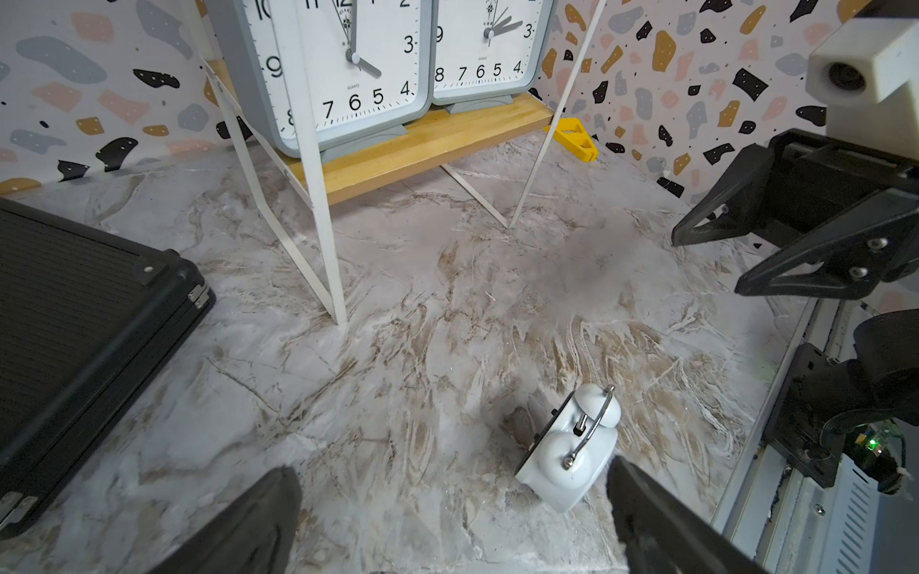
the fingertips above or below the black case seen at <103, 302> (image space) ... below
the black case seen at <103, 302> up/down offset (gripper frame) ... down by 2.9 centimetres
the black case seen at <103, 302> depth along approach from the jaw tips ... 16.6 centimetres
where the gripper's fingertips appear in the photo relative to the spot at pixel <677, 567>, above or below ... above
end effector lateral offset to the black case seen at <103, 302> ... left by 28.0 centimetres
